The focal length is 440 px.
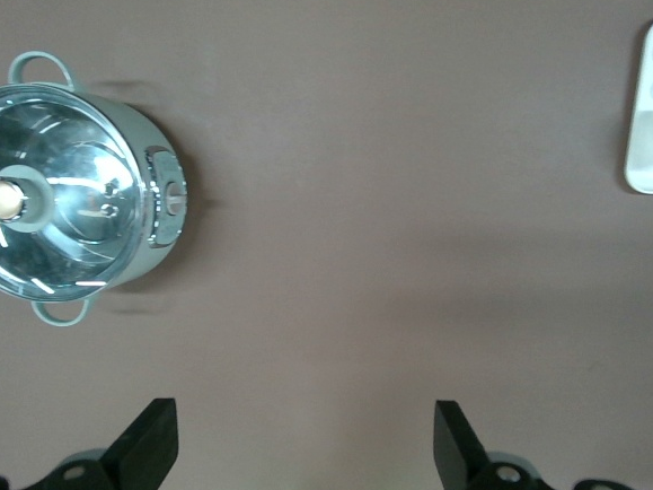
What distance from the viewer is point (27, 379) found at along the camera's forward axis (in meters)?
0.672

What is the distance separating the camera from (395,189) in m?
0.598

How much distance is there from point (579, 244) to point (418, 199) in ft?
0.756

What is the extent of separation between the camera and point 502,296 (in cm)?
61.1

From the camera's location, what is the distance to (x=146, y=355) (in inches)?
25.78

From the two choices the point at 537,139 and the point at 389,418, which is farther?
the point at 389,418

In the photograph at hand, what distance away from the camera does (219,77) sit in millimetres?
590

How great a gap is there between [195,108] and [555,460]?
0.732m

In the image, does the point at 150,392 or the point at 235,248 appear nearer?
the point at 235,248

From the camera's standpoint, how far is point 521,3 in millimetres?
555

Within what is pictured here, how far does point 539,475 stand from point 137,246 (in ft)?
2.171

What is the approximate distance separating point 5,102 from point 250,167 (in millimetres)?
277

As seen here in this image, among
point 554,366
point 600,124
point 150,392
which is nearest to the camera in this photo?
point 600,124

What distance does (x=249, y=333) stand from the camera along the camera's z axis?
0.640 meters

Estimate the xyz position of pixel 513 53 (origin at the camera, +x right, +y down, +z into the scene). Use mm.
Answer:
(241, -247, 564)

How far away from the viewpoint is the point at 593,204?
0.586 metres

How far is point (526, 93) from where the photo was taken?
0.570 metres

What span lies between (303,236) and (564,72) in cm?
40.3

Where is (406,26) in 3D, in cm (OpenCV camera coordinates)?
(10.3, -28.1, 56.7)

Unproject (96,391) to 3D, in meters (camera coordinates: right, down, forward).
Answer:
(-0.355, 0.226, 0.668)

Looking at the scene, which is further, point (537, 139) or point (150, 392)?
point (150, 392)

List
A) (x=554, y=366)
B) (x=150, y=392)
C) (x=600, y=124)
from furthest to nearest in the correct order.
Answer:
(x=150, y=392) > (x=554, y=366) > (x=600, y=124)

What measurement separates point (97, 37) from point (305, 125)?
0.984ft
